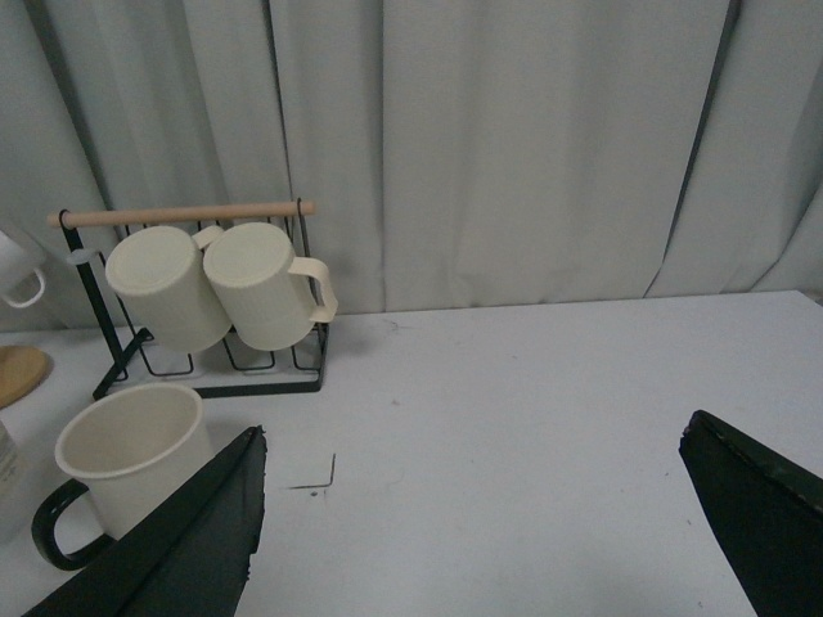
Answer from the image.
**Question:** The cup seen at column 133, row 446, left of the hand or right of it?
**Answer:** Left

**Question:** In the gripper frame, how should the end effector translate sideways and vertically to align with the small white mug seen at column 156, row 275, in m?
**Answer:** 0.212 metres to the left / 0.106 metres down

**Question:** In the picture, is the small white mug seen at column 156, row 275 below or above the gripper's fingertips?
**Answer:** Above

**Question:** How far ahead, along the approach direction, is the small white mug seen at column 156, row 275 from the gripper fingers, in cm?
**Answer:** 28.8 centimetres

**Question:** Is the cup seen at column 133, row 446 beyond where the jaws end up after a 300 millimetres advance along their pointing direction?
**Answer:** No

